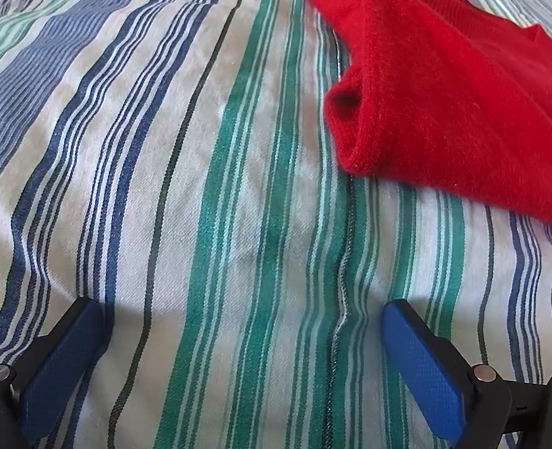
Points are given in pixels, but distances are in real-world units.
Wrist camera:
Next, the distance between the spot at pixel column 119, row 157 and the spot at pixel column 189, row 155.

0.025 m.

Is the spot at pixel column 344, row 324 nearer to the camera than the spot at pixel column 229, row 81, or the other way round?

The spot at pixel column 344, row 324.

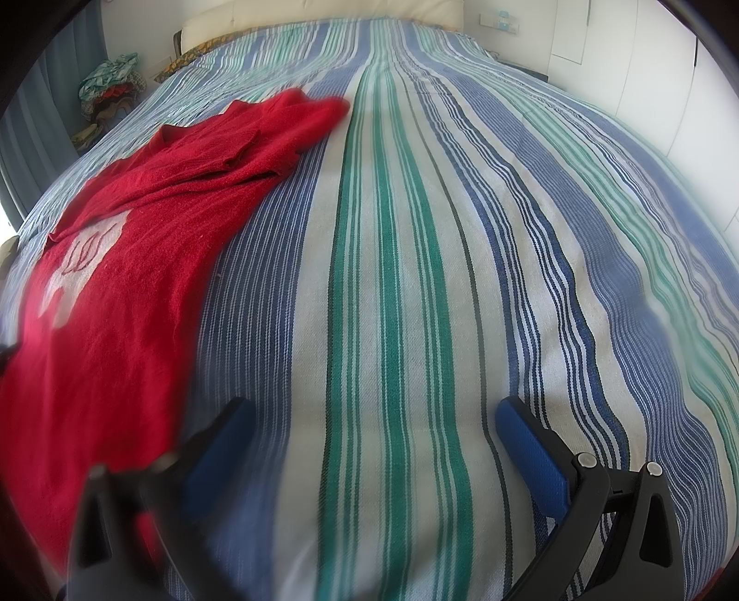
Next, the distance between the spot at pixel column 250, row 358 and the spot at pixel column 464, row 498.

0.089 m.

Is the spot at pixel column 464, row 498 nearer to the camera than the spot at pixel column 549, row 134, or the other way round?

The spot at pixel column 464, row 498.

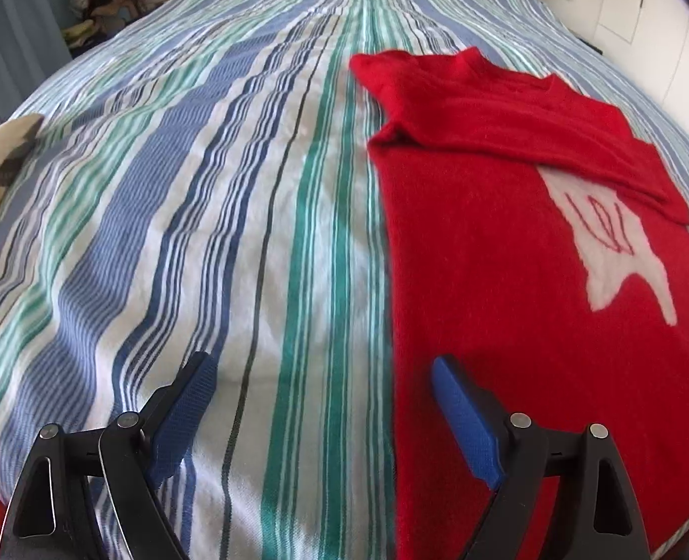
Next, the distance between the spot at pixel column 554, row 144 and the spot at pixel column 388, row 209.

0.170 m.

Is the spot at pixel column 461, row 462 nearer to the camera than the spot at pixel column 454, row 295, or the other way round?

The spot at pixel column 461, row 462.

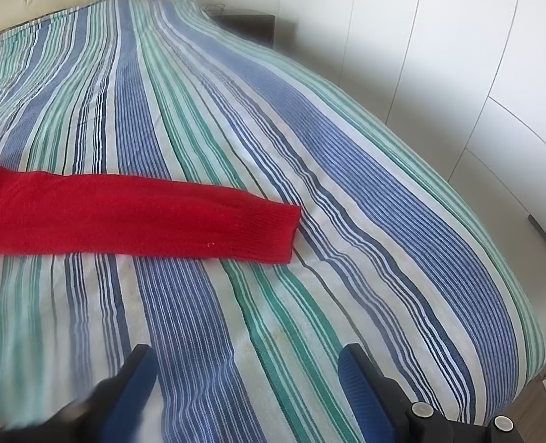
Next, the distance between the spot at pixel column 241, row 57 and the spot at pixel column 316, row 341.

0.548 m.

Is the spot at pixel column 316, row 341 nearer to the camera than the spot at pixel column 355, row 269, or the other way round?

The spot at pixel column 316, row 341.

